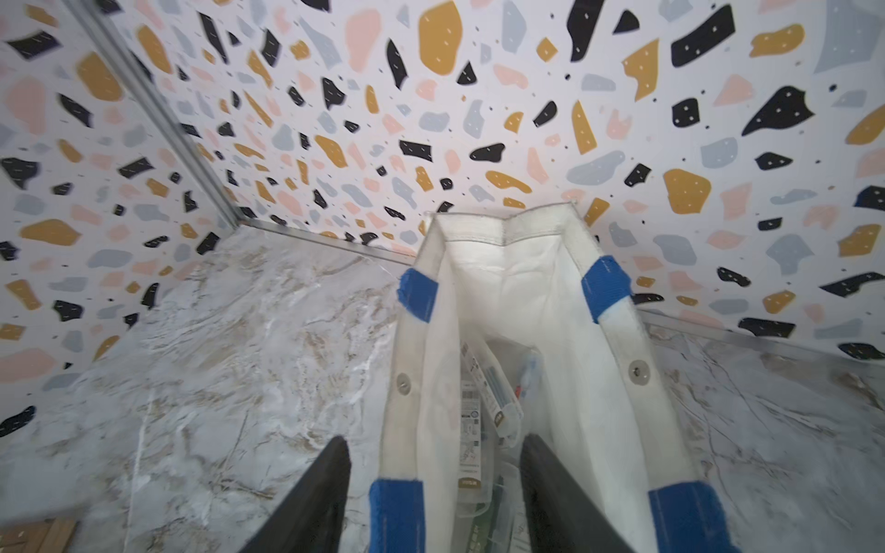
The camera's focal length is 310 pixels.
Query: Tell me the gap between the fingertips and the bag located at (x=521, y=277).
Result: Measured from the fingertips, the bag located at (x=521, y=277) is 261 millimetres away.
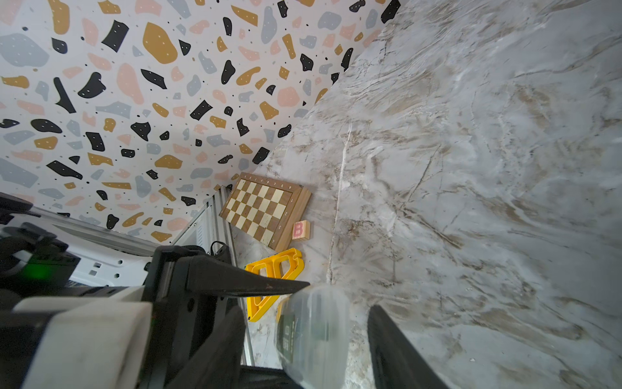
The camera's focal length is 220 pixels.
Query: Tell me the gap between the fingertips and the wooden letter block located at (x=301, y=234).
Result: Measured from the fingertips, the wooden letter block located at (x=301, y=234) is 284 millimetres away.
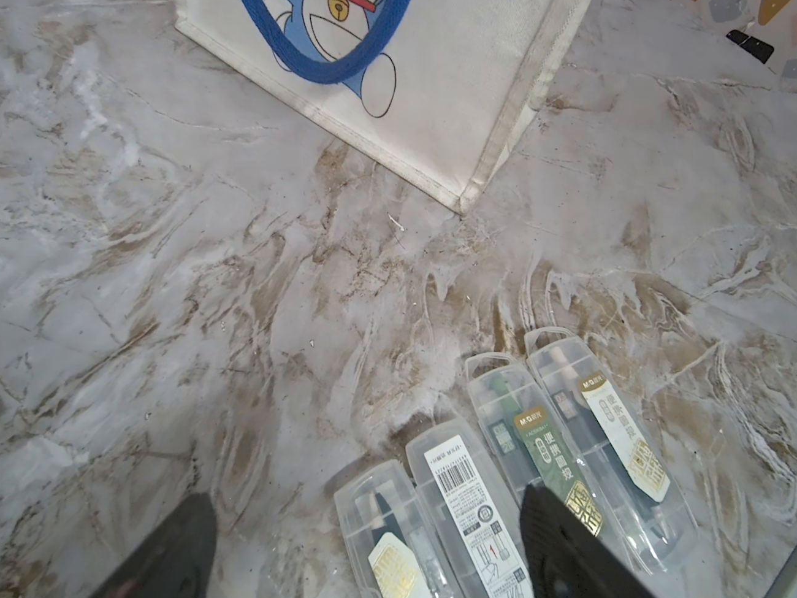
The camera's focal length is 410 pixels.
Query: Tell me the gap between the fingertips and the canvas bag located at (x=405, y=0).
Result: Measured from the fingertips, the canvas bag is 225 millimetres away.
